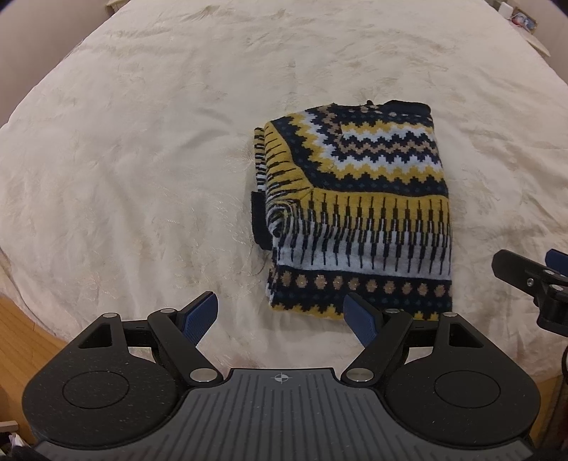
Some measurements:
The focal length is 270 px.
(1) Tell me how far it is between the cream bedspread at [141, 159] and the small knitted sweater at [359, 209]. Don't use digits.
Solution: Thirty centimetres
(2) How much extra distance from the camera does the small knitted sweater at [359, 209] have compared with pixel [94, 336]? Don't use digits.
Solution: Sixteen centimetres
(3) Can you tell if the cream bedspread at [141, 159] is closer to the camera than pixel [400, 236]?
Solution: No
